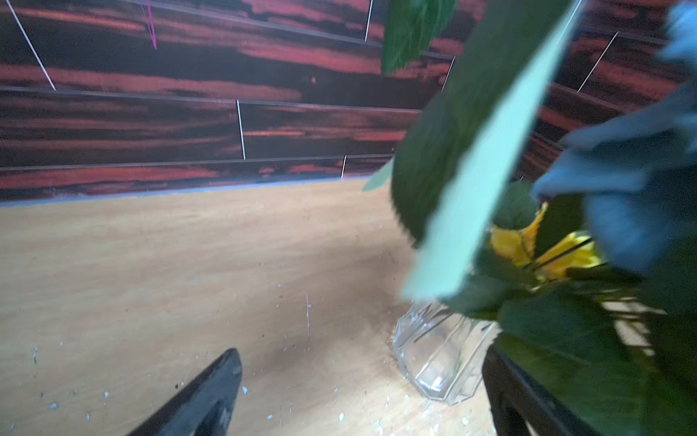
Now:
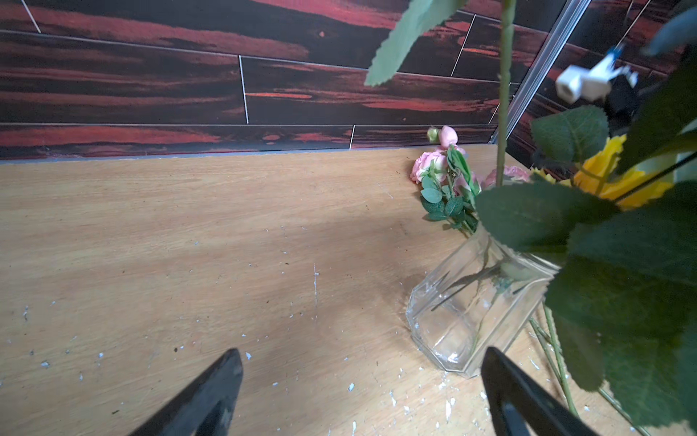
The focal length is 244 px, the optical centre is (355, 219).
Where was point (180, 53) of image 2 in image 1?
[183, 101]
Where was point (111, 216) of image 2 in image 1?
[114, 255]
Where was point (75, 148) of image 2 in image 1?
[81, 188]
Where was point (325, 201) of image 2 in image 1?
[317, 232]
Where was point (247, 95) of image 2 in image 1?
[244, 134]
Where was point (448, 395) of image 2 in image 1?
[432, 421]
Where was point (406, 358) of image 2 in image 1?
[392, 387]
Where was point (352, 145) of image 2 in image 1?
[343, 174]
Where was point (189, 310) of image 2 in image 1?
[189, 346]
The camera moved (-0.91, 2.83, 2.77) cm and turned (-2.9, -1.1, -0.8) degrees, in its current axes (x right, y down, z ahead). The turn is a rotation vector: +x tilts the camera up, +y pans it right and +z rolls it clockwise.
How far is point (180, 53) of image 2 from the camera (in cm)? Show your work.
Match in image 1: (183, 101)
Lens distortion: small, but non-square pixels can throw off triangulation
Depth ≈ 36.1 cm
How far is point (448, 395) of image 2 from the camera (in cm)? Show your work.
Match in image 1: (432, 421)
Lens distortion: small, but non-square pixels can throw off triangulation
Depth ≈ 25.3 cm
